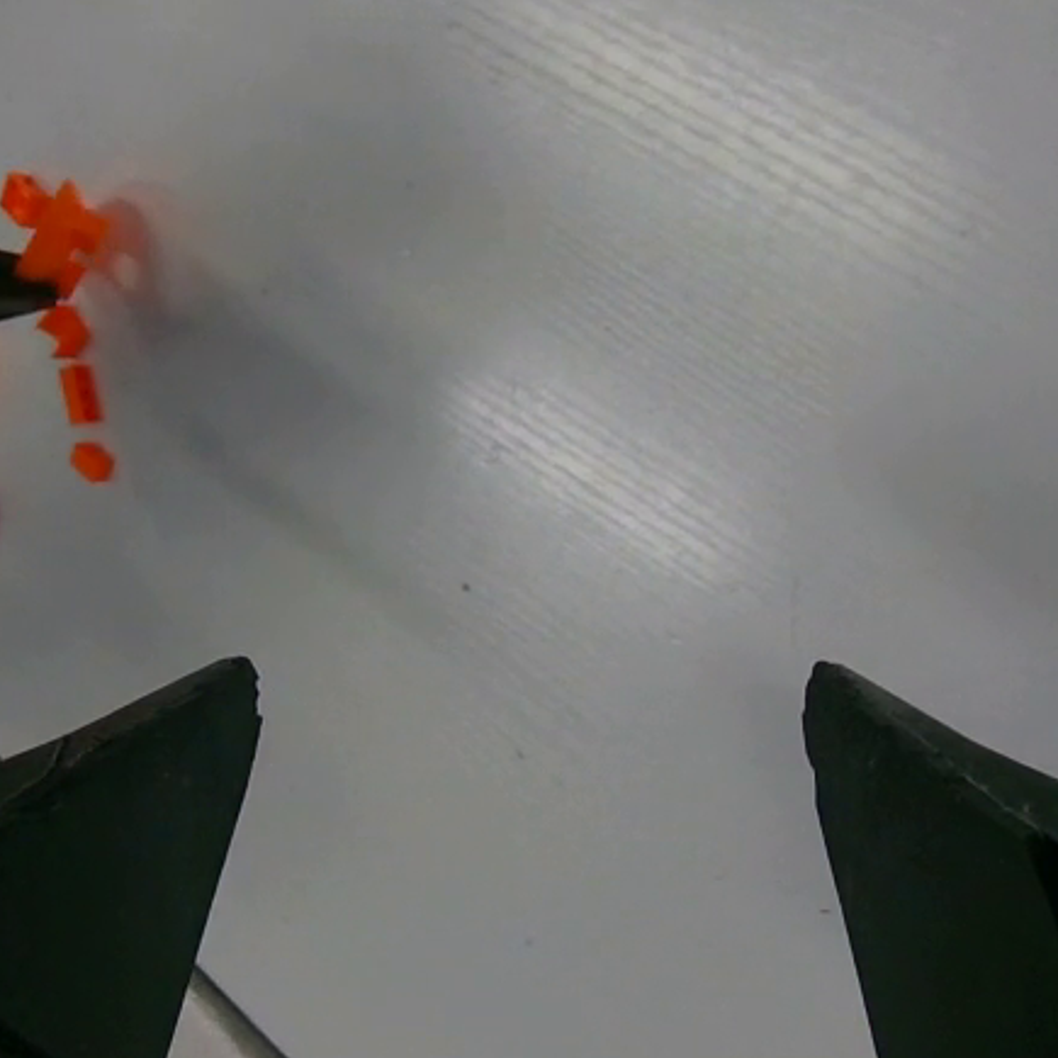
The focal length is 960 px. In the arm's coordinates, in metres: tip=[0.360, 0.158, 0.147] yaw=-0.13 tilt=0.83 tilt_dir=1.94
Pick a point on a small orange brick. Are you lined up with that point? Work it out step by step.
Small orange brick: at (91, 458)
Where the gripper would land if lowered straight down: (772, 559)
Offset right in the image ≈ -0.280 m
Offset up in the image ≈ 0.021 m
Image right, in the arm's axes = (cos(yaw), sin(yaw)) = (cos(-0.13), sin(-0.13)) = (0.992, -0.130)
Image up, in the arm's axes = (-sin(yaw), cos(yaw)) = (0.130, 0.992)
Move = offset right × image right + offset up × image up = -0.280 × (0.992, -0.130) + 0.021 × (0.130, 0.992) = (-0.275, 0.057) m
Target = tip + move = (0.360, 0.158) + (-0.275, 0.057) = (0.085, 0.215) m
Length of the move = √((-0.275)² + 0.057²) = 0.281 m
Lined up (within 0.02 m)? 0.281 ≥ 0.02, so no
